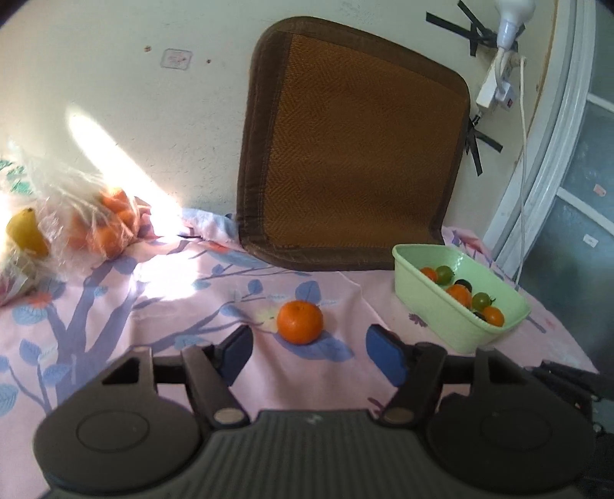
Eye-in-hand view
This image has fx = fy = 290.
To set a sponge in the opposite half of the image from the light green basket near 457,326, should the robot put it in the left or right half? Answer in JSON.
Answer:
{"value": "left"}
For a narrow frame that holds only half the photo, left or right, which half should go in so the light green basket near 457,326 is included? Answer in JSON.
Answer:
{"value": "right"}
